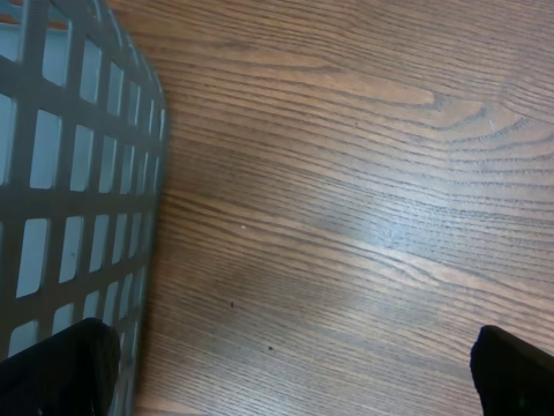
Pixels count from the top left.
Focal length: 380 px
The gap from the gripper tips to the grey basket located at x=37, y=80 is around 115 mm.
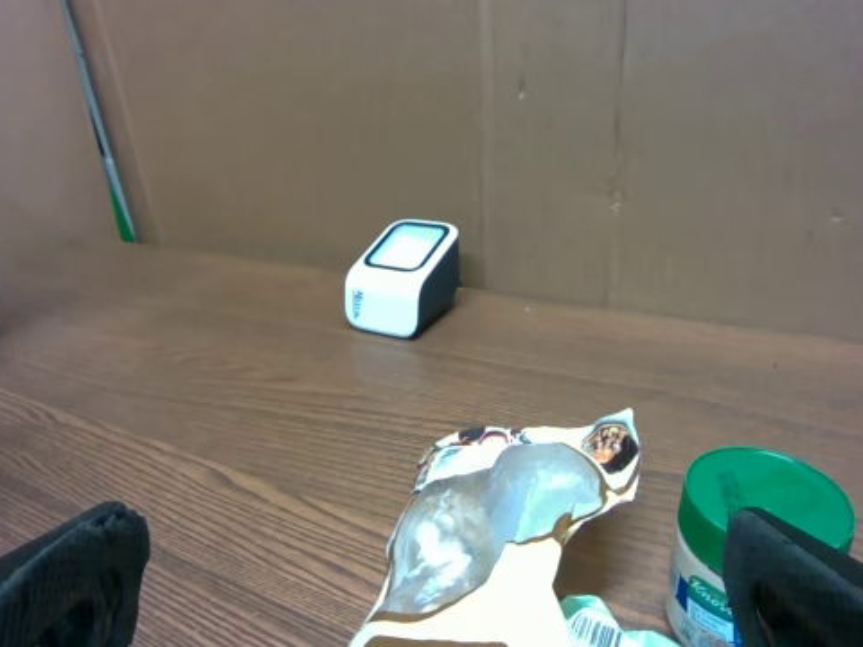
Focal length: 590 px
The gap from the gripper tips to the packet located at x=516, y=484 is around 209 mm.
